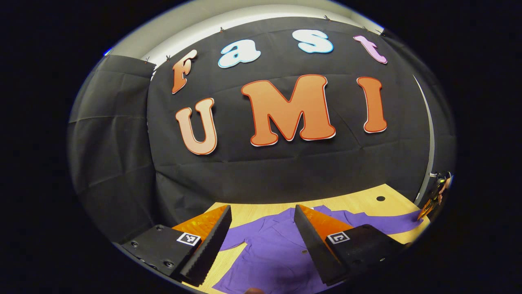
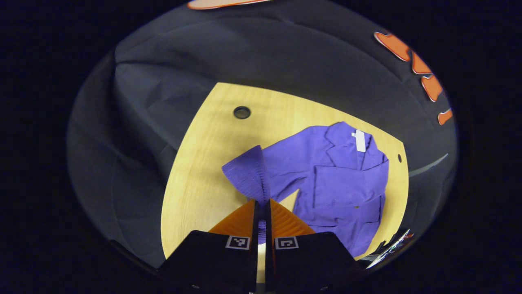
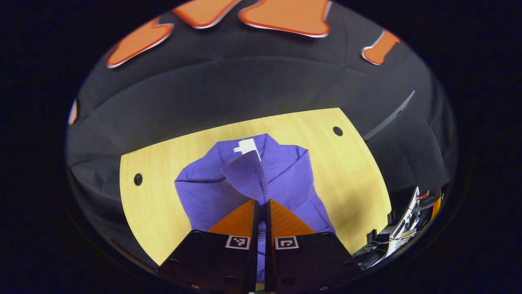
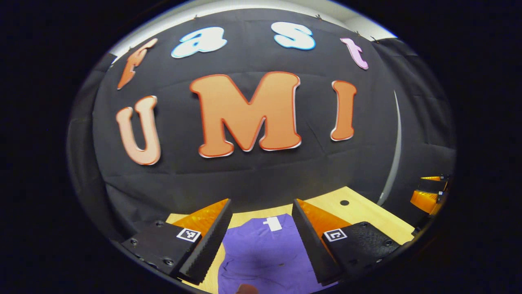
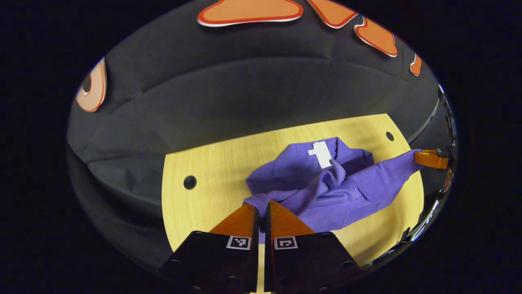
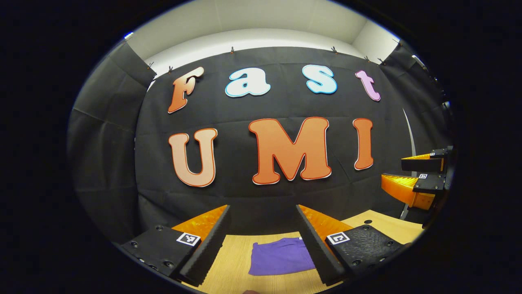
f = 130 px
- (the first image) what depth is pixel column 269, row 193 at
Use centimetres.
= 70.3
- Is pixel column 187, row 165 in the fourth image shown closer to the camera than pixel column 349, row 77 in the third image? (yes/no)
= no
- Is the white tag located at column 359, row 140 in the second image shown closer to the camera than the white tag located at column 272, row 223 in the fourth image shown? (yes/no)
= yes
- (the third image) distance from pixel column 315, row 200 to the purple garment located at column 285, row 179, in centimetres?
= 13.2
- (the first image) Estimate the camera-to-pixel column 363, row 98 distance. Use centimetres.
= 40.4
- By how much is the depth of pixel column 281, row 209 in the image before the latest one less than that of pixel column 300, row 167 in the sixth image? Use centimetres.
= 41.3
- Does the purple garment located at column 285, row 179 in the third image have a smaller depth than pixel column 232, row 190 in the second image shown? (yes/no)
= no
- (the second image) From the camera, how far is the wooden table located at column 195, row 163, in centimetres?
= 31.4
